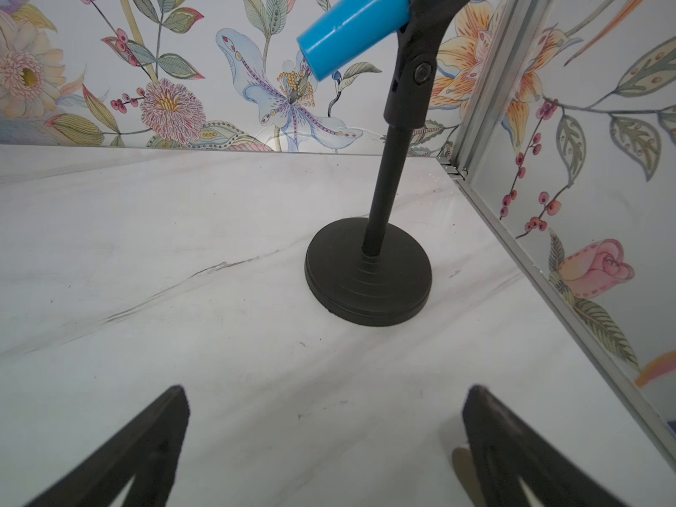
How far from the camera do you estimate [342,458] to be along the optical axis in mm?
165

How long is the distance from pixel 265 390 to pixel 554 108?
416 millimetres

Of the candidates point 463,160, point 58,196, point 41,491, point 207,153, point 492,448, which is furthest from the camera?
point 463,160

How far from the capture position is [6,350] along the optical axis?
0.179 meters

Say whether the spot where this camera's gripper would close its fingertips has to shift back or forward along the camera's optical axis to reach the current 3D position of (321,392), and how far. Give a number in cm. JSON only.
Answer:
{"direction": "forward", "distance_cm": 9.1}

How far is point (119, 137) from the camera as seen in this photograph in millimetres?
414

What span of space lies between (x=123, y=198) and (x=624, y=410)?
1.533ft

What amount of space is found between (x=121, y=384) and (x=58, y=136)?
1.443 feet

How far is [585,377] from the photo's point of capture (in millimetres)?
217

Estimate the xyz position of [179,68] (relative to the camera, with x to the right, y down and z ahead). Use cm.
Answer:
(-22.3, -24.3, 37.6)

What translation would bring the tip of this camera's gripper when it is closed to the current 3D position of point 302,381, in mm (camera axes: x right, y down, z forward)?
(-18, 33, 94)

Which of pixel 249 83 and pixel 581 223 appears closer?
pixel 581 223

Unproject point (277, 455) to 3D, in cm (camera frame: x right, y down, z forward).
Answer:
(-3.4, 10.5, 16.1)

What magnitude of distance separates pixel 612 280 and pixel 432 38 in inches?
11.17

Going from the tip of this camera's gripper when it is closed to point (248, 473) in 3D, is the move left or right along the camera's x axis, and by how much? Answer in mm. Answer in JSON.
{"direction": "left", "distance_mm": 42}

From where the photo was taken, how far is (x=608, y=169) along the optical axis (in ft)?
0.940

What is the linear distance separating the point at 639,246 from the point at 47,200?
22.84 inches

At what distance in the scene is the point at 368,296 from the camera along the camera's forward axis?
22.9 centimetres

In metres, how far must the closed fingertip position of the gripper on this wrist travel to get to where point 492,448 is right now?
0.051

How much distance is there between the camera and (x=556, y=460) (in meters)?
0.067

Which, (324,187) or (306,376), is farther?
(324,187)

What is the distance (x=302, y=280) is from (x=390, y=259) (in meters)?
0.080

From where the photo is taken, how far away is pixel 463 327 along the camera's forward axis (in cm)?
23.5

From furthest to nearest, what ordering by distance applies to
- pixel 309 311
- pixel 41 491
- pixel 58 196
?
pixel 58 196
pixel 309 311
pixel 41 491

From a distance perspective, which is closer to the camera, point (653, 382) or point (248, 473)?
point (248, 473)

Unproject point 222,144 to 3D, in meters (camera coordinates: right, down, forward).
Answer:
(-0.188, -0.166, 0.443)

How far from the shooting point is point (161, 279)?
0.764ft
